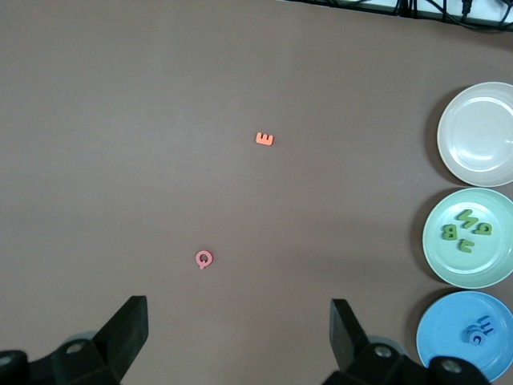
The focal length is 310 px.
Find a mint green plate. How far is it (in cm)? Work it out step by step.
Position in the image: (467, 237)
Edges: (467, 188), (467, 288)
Apparent span = 288 - 188 = 100 px
True span: about 19.6 cm
Distance = focal length * true span / apparent span = 310 * 19.6 / 100 = 60.8 cm
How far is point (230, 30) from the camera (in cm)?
61.1
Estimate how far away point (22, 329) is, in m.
0.659
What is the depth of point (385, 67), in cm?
60.8
